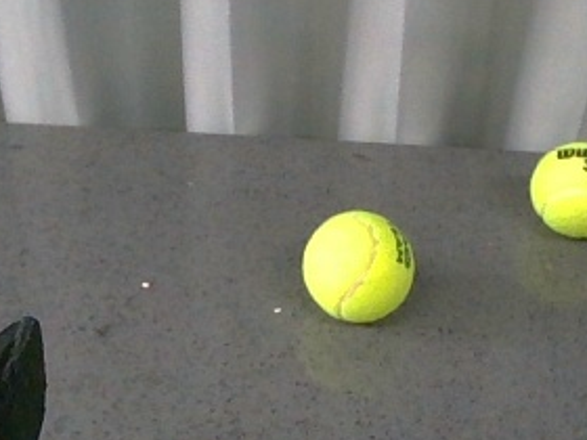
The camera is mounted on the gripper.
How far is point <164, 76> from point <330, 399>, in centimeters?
36.1 cm
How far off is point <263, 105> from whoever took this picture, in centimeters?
71.3 cm
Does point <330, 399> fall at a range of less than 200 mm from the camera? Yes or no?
no
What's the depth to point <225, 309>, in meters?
0.524 m
